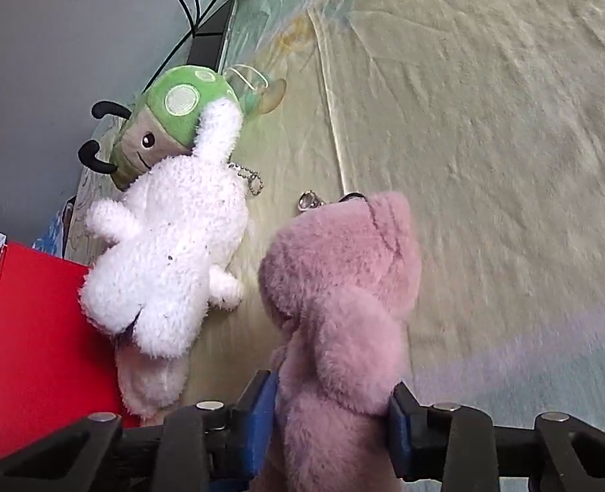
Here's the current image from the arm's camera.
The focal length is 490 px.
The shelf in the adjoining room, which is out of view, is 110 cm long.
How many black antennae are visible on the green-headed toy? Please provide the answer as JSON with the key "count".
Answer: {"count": 2}
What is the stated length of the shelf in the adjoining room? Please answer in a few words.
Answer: 110 cm
At what distance from the camera does the pale yellow cartoon-print cloth at pixel 558,83 appear?
Answer: About 18.3 centimeters
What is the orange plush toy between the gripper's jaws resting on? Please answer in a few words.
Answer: The plush is pink; it rests on cloth.
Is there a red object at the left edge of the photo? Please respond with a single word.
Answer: Yes
